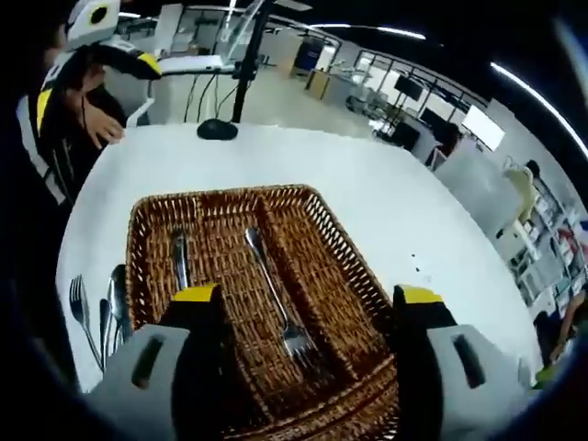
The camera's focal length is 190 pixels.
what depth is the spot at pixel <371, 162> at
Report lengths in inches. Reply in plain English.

From where the picture was taken, the spot at pixel <371, 162> is about 22.5 inches away.

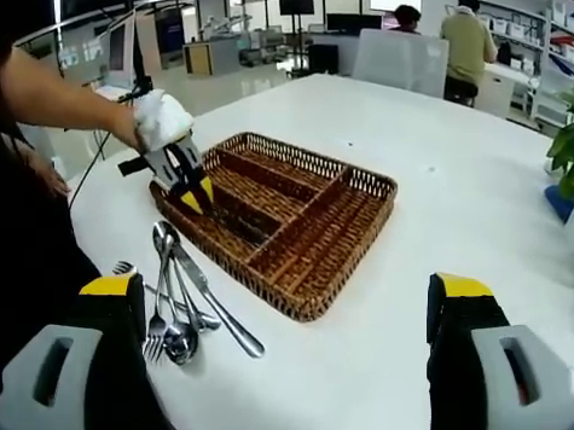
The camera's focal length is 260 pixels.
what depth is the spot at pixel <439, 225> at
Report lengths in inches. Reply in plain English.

From where the picture was taken, the spot at pixel <439, 225> is about 14.3 inches away.

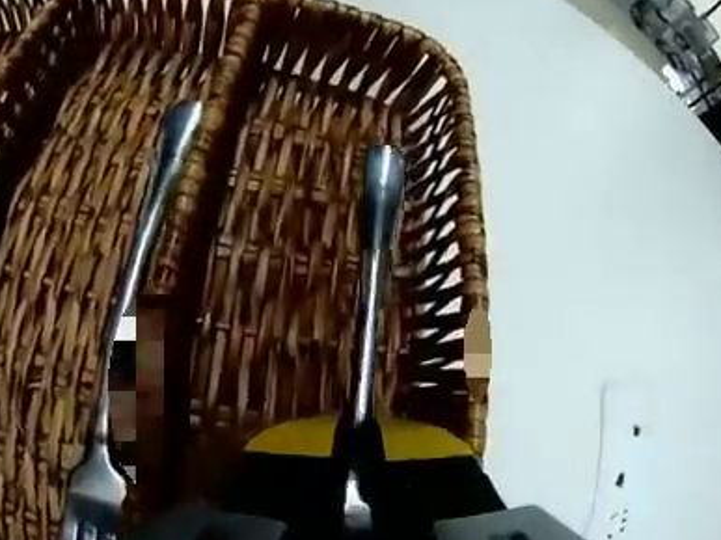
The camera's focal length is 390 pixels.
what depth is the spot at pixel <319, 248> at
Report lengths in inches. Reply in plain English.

From where the picture was taken, the spot at pixel <319, 248> is about 5.7 inches away.

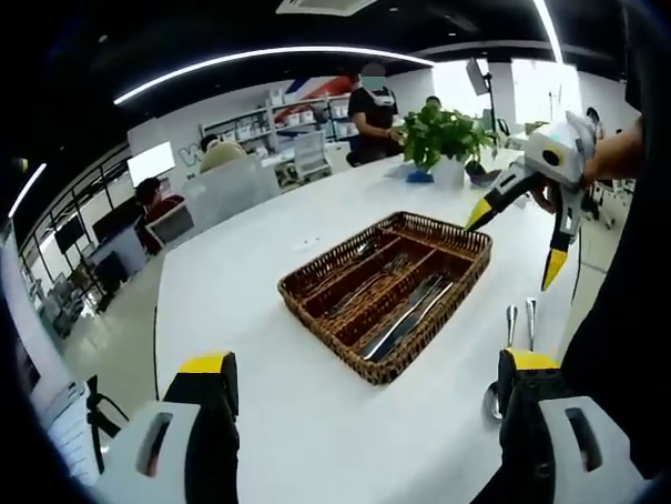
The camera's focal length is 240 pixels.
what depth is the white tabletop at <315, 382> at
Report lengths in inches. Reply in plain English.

From where the picture was taken, the white tabletop at <315, 382> is about 11.2 inches away.

